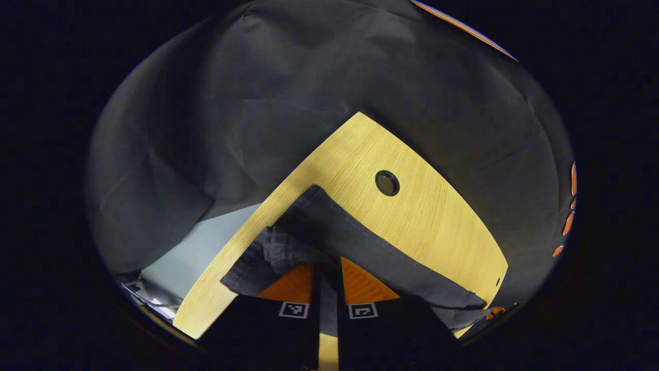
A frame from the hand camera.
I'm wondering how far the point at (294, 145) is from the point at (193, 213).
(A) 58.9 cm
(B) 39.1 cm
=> A
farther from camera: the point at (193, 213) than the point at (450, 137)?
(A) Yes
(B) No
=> A
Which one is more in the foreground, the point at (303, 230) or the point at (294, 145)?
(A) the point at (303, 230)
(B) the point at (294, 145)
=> A
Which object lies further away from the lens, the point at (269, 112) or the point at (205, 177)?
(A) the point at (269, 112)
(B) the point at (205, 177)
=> B
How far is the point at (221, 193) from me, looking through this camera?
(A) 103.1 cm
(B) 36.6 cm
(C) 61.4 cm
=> C
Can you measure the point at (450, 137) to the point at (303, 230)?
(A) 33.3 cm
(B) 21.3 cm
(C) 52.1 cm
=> A
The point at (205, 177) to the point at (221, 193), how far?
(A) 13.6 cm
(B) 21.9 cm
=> A
